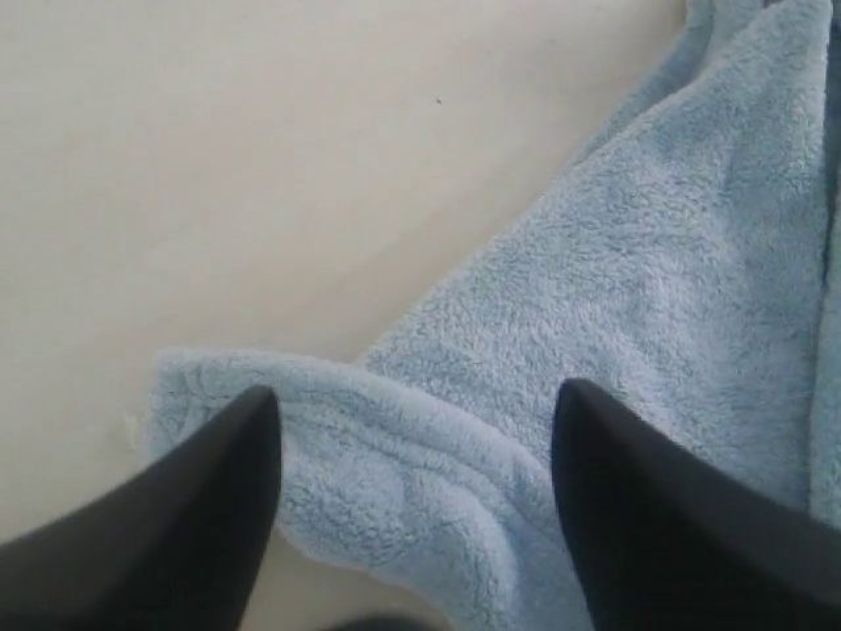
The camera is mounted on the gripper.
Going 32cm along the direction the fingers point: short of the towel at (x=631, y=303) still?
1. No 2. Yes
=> 1. No
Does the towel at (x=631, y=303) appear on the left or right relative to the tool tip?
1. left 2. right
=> 2. right
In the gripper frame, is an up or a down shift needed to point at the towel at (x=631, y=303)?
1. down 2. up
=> 1. down
